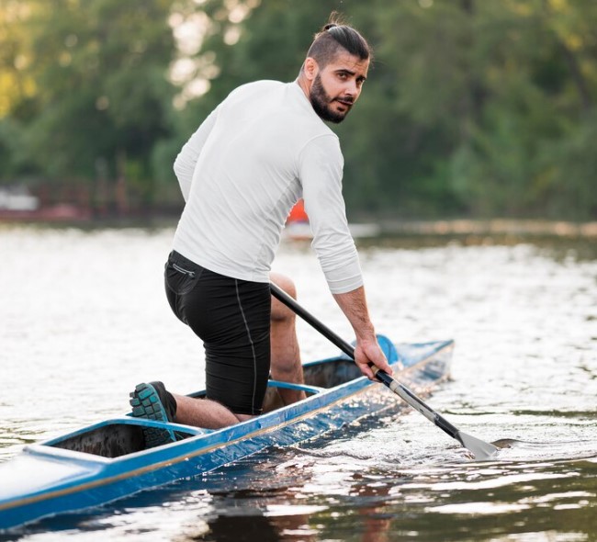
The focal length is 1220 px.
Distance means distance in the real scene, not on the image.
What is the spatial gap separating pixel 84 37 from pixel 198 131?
229 feet

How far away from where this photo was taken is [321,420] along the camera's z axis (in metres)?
7.60

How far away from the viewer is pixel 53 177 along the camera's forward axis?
2936 inches

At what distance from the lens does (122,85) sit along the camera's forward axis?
6944cm

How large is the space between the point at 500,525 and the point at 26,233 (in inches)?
1503

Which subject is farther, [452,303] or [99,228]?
[99,228]

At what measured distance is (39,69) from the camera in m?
74.1

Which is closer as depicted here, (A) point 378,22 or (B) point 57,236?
(B) point 57,236

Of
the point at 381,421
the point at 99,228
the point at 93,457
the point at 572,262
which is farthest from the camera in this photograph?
the point at 99,228

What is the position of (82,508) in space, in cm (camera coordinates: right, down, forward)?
(-99, 109, 561)

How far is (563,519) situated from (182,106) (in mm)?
61544

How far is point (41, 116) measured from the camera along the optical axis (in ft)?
241

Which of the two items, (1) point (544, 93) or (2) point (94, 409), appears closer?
(2) point (94, 409)

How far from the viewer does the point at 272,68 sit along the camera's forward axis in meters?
58.8

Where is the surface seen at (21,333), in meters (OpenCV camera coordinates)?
(-2.99, 0.67, 13.23)

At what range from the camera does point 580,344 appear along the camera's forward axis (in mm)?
12070

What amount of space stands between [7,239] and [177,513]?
110ft

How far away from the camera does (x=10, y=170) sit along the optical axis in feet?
257

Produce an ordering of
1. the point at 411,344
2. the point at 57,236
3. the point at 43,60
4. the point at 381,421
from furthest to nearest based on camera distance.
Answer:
the point at 43,60 > the point at 57,236 > the point at 411,344 > the point at 381,421

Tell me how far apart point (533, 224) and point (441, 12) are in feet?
39.9

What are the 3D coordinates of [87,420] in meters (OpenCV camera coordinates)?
(-1.43, 1.01, 8.30)

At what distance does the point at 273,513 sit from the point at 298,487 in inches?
22.2

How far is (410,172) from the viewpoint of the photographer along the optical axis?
6094 cm
